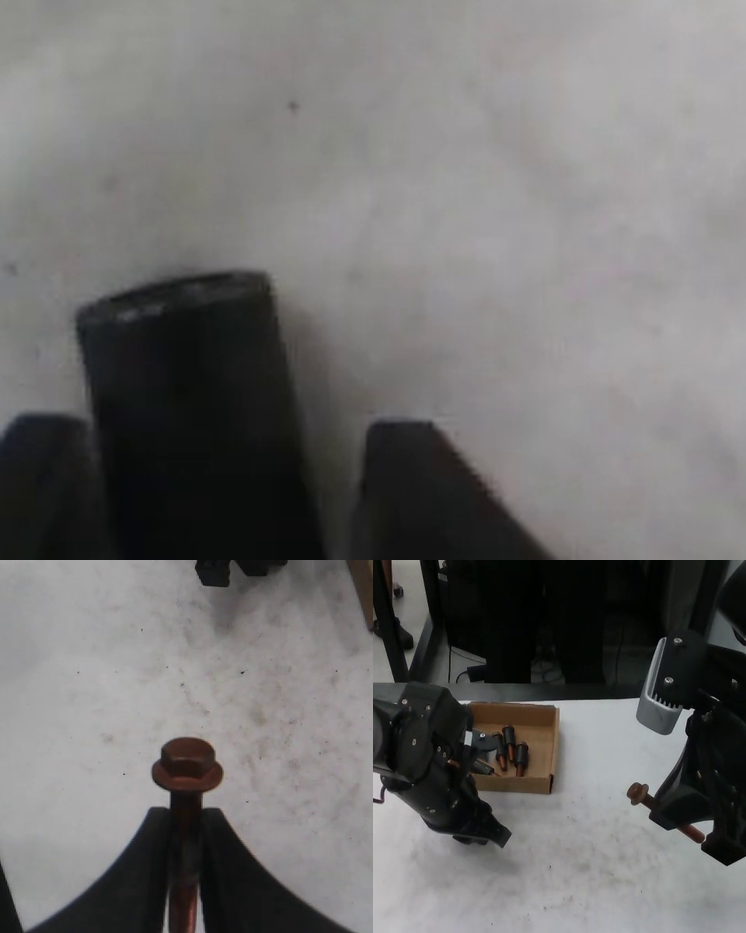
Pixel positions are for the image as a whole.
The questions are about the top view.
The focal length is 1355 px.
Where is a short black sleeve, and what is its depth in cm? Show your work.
Position in the image: (213, 484)
Endpoints: (106, 510), (308, 471)
Apparent size = sqrt((308 - 106)**2 + (510 - 471)**2) = 206 px
True size ~ 1.7 cm
Distance = focal length * true size / apparent size = 1355 * 1.7 / 206 = 11.2 cm
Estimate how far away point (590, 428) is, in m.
0.127
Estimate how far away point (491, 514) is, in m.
0.098
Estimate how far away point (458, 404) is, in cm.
12.5
